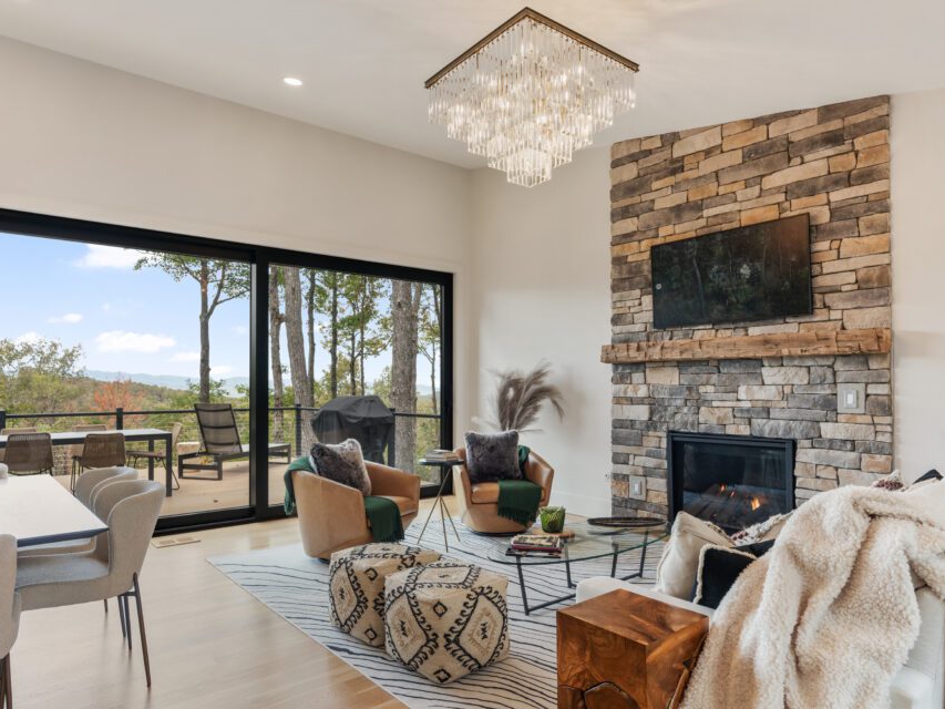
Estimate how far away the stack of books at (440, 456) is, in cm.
498.8
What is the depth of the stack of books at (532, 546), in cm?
310.9
